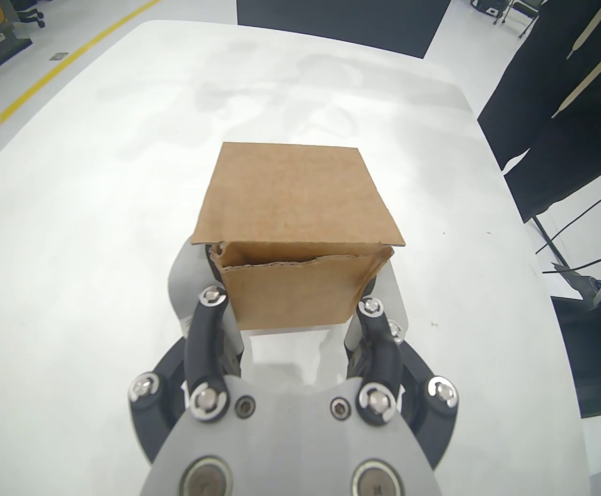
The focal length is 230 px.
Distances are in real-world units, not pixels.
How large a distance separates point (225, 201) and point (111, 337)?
0.14m

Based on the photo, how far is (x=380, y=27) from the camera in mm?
747

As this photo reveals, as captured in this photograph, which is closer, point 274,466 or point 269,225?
point 274,466

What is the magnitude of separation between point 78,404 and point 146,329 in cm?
6.1

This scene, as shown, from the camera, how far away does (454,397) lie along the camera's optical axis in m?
0.07

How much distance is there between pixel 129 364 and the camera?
5.76 inches

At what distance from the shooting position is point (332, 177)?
12.3 cm

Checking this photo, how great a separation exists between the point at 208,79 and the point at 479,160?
1.250ft

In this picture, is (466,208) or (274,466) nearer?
(274,466)

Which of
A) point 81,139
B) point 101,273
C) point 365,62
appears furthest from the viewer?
point 365,62

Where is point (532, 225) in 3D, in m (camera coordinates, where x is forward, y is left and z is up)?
(1.171, -1.351, 0.141)

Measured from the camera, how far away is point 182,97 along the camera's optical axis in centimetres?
27.9

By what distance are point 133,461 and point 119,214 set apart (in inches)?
7.31

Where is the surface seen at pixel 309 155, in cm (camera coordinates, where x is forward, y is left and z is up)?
(13.6, -1.0, 5.8)

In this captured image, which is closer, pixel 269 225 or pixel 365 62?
pixel 269 225

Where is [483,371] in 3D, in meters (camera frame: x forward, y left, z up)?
(0.162, -0.147, -0.093)

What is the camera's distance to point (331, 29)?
2.532 ft

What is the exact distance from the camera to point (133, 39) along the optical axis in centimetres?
34.2

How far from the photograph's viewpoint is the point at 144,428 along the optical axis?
0.207 ft

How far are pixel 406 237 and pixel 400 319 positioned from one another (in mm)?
143

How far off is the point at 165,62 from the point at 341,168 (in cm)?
36.9

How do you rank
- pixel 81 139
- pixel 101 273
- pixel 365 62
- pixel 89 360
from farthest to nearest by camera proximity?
pixel 365 62, pixel 81 139, pixel 101 273, pixel 89 360

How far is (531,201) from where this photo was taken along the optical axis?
0.60 metres
